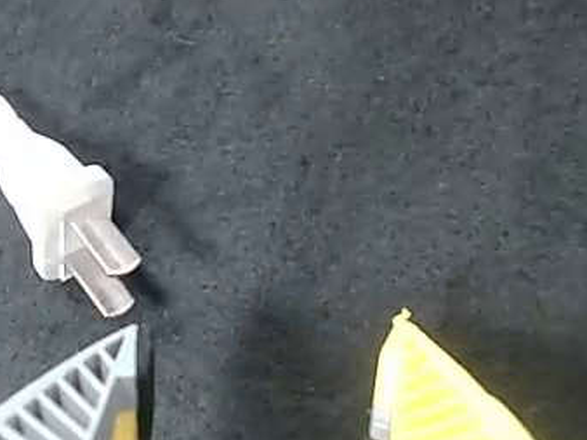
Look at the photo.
> What's the depth of the surface at (216, 369) in this frame?
~14.1 cm
> From the camera's viewpoint, is the surface at (393, 406) closer in than the surface at (494, 13)? (yes/no)
Yes
> how far between the surface at (393, 406) and the surface at (249, 84)
~6.5 cm
